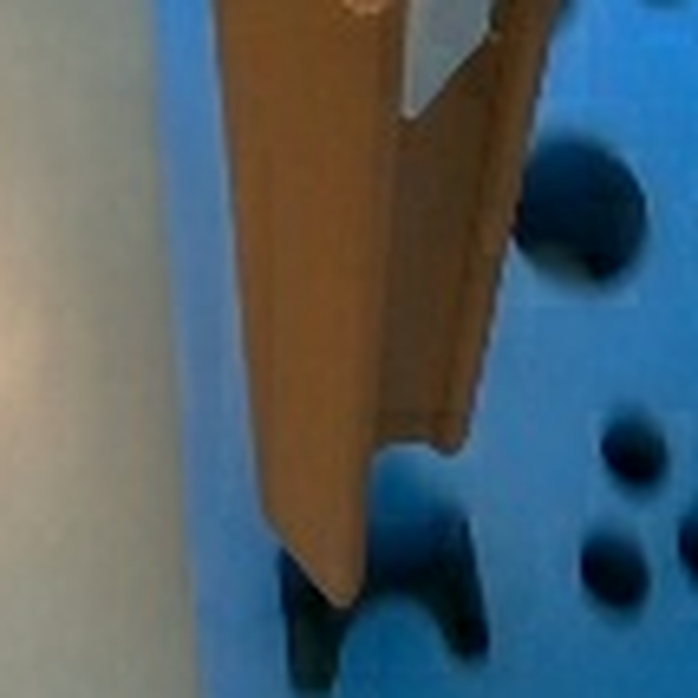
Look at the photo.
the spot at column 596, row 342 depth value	292 millimeters
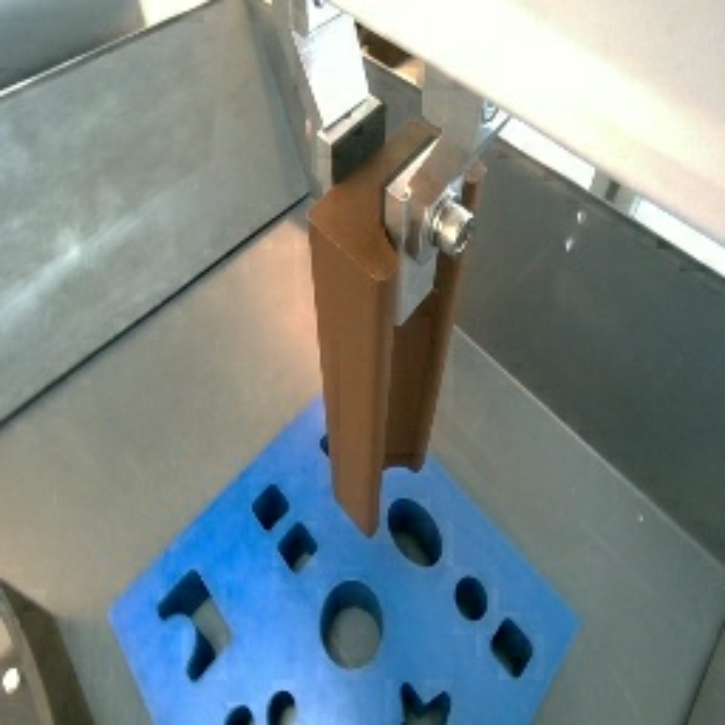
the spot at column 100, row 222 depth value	473 millimeters
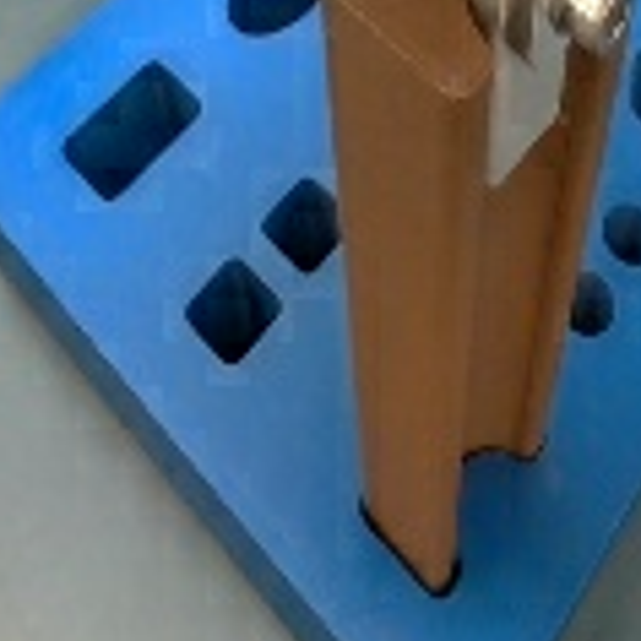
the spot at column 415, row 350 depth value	155 millimeters
